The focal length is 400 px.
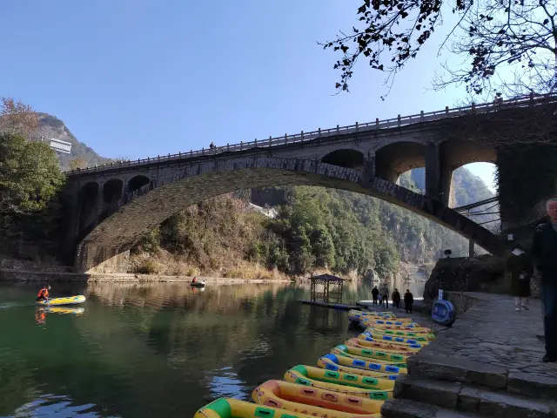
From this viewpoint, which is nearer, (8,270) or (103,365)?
(103,365)

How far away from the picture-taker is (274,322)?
1694 cm

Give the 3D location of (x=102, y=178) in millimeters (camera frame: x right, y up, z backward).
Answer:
(-15043, 2637, -34250)

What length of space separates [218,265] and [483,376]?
41.3 m

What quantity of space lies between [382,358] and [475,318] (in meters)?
2.24

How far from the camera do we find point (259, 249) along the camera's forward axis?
162 ft

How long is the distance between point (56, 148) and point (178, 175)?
44313 millimetres

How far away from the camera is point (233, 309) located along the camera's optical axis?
20.4m

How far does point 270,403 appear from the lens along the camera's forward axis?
17.0 ft

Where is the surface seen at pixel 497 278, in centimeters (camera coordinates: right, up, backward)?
(892, -282, -1636)

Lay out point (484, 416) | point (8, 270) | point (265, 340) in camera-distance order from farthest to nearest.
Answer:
point (8, 270)
point (265, 340)
point (484, 416)

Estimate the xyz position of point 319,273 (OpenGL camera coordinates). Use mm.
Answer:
(5747, -8892, -55781)

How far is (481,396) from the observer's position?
10.3 feet

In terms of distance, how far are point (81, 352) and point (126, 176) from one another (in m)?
24.8

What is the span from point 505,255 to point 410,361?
15150 millimetres

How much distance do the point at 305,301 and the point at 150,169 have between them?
1628 centimetres

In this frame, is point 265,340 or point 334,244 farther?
point 334,244

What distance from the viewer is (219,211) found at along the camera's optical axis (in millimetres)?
47031

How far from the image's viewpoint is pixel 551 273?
145 inches

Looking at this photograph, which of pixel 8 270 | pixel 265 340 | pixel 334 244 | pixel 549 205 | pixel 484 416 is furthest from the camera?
pixel 334 244

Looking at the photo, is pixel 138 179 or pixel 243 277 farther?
pixel 243 277

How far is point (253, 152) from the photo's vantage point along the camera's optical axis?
26.9 metres

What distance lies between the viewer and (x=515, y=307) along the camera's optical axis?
9125mm
